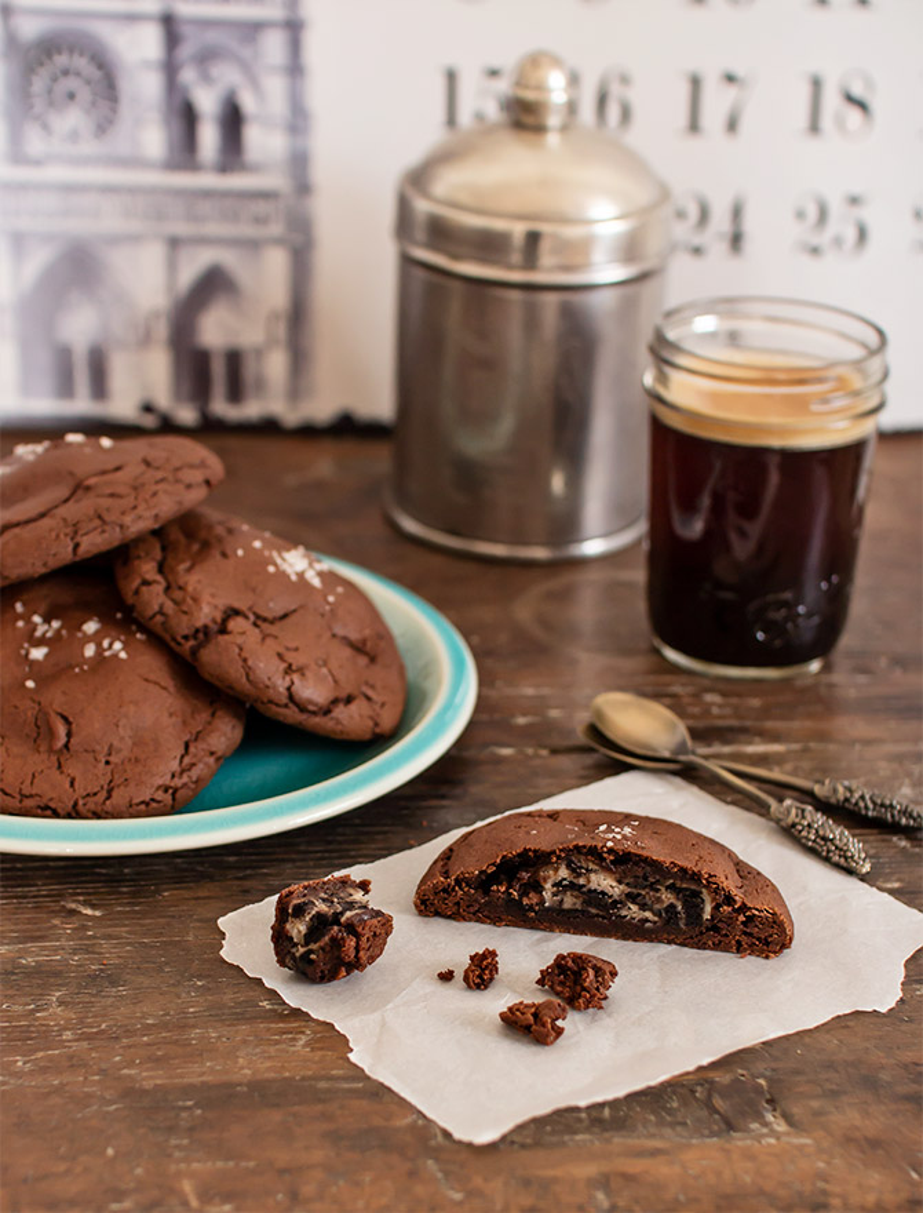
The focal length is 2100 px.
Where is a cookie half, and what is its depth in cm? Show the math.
Pixel: (606, 881)
Edge pixels: (433, 862), (785, 906)
Size in the image = √((785 - 433)² + (906 - 862)²) = 355 px
Physical size ≈ 7.9 cm
Depth = focal length · physical size / size in the image = 2100 · 7.9 / 355 = 46.7 cm
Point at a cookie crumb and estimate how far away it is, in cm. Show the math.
Pixel: (328, 928)
Edge pixels: (272, 933), (393, 922)
Size in the image = √((393 - 272)² + (933 - 922)²) = 121 px
Physical size ≈ 2.6 cm
Depth = focal length · physical size / size in the image = 2100 · 2.6 / 121 = 45.1 cm
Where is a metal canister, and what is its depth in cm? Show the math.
Pixel: (528, 332)
Edge pixels: (511, 556), (540, 51)
Size in the image = √((540 - 511)² + (556 - 51)²) = 506 px
Physical size ≈ 15.3 cm
Depth = focal length · physical size / size in the image = 2100 · 15.3 / 506 = 63.5 cm
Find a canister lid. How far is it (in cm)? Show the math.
Pixel: (536, 195)
Edge pixels: (401, 186), (668, 203)
Size in the image = √((668 - 401)² + (203 - 186)²) = 268 px
Physical size ≈ 7.9 cm
Depth = focal length · physical size / size in the image = 2100 · 7.9 / 268 = 61.9 cm
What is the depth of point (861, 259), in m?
0.760
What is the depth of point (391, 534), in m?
0.681
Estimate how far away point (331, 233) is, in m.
0.741
